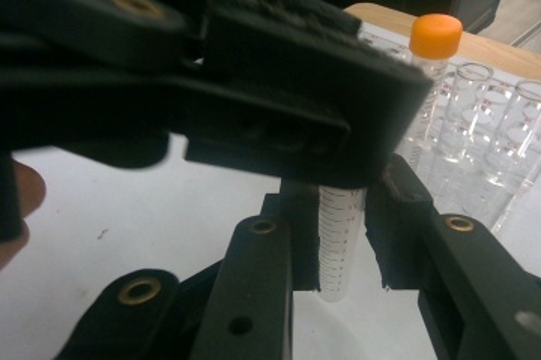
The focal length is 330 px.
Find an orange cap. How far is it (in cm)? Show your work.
Location: (436, 27)
Endpoints: (412, 32), (458, 40)
Size in the image = sqrt((458 - 412)**2 + (40 - 32)**2) = 47 px
Physical size ~ 1.9 cm
Depth = focal length * physical size / size in the image = 330 * 1.9 / 47 = 13.3 cm
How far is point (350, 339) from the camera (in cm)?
16.9
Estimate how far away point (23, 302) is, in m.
0.187
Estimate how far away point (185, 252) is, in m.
0.205
